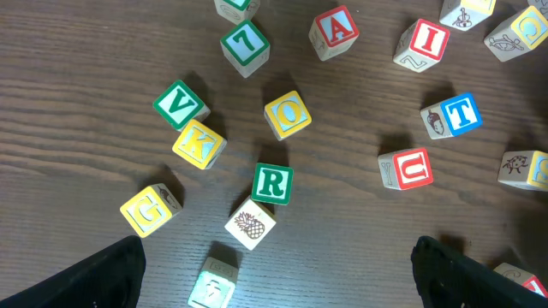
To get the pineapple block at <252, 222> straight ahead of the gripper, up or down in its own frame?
Down
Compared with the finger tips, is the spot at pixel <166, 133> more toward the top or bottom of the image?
Top
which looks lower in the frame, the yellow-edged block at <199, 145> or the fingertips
The fingertips
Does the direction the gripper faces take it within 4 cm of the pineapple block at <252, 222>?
No
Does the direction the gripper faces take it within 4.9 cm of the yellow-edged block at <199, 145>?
No
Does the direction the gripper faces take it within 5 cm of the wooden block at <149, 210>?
No
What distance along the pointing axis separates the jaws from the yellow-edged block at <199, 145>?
Roughly 128 mm
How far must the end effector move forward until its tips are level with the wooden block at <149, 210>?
Roughly 102 mm
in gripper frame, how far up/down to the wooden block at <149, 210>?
61 mm down
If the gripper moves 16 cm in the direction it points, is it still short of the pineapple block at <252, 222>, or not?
No
